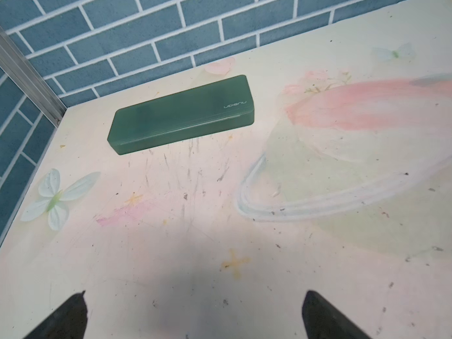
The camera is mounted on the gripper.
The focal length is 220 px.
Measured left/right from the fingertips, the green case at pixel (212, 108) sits 27 mm to the right.
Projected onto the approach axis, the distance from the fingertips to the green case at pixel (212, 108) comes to 219 mm.
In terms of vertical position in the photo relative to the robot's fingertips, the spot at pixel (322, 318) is further down.
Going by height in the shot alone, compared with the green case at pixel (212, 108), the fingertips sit lower.
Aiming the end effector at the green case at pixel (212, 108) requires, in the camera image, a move up.
